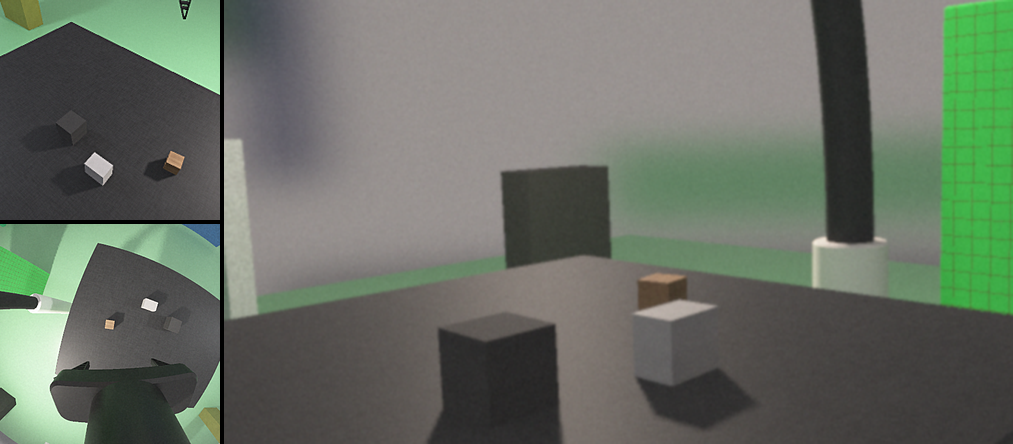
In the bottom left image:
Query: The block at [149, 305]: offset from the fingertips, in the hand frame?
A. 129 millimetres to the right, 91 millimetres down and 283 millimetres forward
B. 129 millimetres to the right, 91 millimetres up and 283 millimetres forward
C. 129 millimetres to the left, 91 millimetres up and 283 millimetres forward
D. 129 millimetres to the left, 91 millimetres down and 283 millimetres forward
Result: B.
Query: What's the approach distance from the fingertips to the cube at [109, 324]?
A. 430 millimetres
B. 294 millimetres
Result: B.
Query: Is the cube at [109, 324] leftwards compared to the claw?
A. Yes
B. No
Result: A.
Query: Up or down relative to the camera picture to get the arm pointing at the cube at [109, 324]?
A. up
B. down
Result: A.
